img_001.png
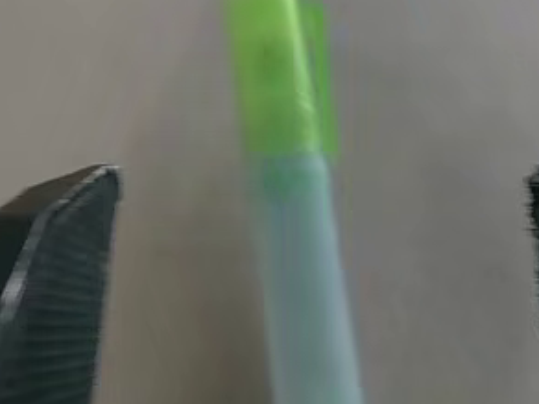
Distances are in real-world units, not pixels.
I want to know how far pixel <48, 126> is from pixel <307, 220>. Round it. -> 0.06 m
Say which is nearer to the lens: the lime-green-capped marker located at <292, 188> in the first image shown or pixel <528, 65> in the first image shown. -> the lime-green-capped marker located at <292, 188> in the first image shown
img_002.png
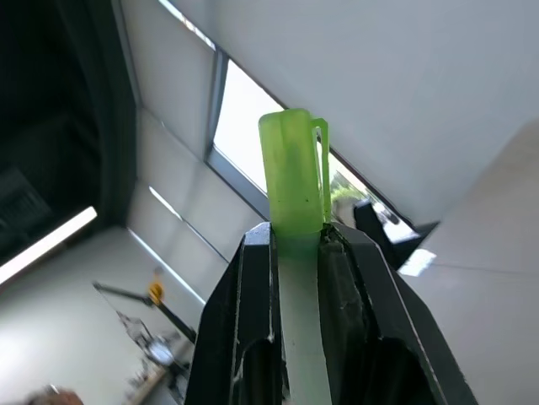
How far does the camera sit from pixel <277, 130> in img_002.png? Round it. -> 0.09 m
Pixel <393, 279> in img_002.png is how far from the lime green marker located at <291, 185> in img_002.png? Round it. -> 0.04 m
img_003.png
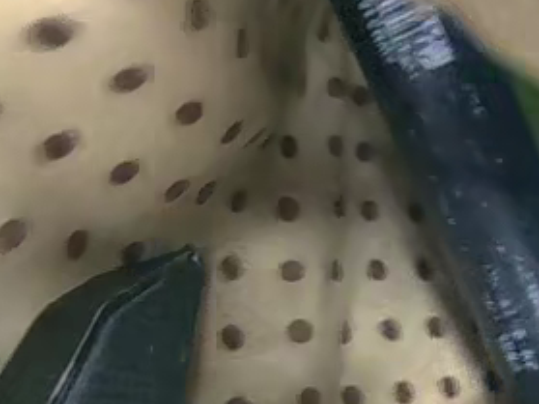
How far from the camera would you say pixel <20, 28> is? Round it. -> 0.07 m
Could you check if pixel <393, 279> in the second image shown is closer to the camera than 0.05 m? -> no
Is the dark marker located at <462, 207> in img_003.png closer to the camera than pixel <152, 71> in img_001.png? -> yes
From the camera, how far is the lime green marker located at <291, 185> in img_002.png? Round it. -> 0.09 m
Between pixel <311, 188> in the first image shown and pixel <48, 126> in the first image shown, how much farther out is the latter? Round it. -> 0.03 m
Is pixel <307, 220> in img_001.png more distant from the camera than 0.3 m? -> no
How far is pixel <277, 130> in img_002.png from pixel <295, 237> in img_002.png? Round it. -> 0.03 m
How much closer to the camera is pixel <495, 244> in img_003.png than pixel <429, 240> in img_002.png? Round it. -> 0.52 m
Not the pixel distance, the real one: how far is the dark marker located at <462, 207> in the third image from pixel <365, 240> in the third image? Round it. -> 0.02 m
